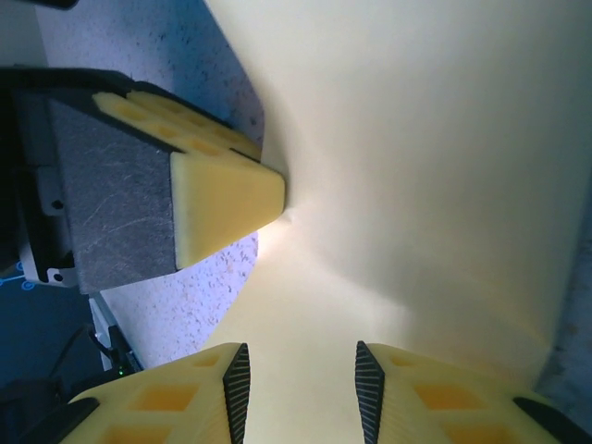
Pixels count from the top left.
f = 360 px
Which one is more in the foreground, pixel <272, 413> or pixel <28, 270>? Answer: Pixel <28, 270> is closer to the camera.
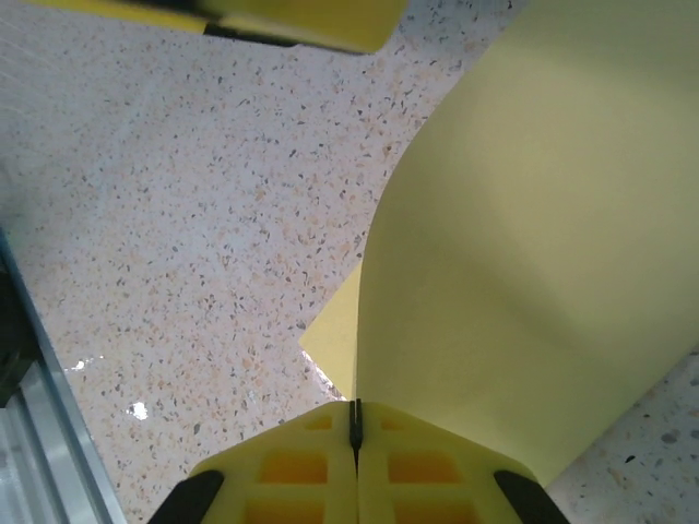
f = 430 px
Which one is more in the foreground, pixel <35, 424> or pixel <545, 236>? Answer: Pixel <545, 236> is closer to the camera.
